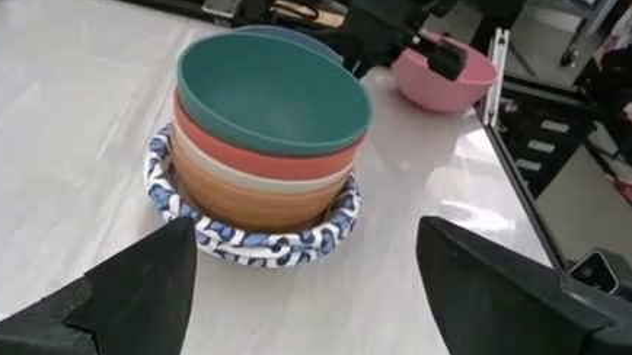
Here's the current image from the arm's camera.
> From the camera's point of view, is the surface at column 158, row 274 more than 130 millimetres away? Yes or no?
no
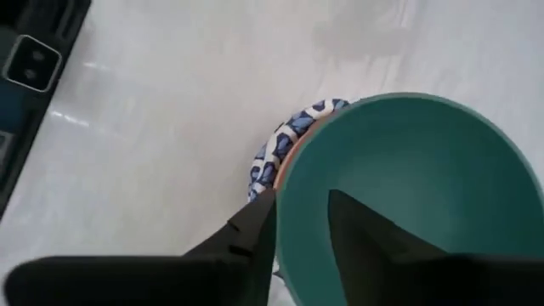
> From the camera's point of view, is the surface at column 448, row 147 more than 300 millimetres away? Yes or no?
no
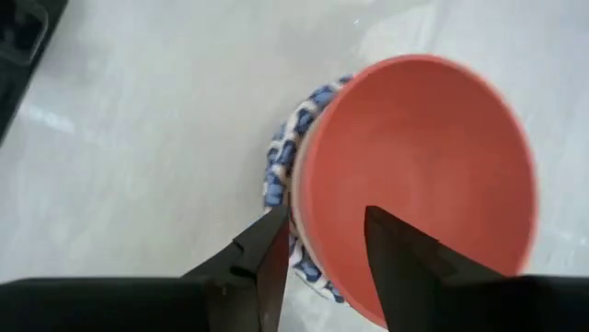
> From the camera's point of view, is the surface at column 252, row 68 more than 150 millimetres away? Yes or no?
yes
